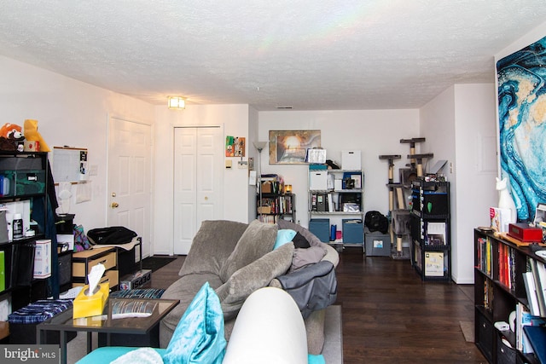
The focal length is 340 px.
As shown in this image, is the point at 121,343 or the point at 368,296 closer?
the point at 121,343

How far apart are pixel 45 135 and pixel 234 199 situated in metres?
2.83

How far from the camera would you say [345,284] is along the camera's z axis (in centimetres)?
439

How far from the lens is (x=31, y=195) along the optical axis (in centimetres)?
310

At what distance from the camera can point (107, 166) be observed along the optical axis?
4.70 m

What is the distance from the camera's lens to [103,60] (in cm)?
338

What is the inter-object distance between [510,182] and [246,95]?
3429mm

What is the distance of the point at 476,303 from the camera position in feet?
9.57

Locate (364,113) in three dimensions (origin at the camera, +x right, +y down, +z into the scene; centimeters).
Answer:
(169, -126, 629)

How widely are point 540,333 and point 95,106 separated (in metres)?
5.01

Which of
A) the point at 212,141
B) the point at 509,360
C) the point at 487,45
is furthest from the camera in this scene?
the point at 212,141

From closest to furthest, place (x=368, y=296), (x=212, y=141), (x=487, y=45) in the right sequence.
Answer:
(x=487, y=45)
(x=368, y=296)
(x=212, y=141)

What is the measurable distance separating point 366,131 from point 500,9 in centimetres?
397

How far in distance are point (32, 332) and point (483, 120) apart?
17.1 feet

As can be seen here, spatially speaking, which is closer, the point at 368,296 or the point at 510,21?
the point at 510,21

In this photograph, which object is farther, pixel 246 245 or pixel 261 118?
pixel 261 118

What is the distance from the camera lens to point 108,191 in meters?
4.71

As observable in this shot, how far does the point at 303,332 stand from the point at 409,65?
305 centimetres

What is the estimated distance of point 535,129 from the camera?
260 centimetres

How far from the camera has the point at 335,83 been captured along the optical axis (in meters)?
4.33

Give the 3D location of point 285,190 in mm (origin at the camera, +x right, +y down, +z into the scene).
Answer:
(232, 160, 6391)

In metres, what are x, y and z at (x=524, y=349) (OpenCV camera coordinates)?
(1.64, 1.09, 2.22)

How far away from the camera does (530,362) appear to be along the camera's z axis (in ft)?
7.04
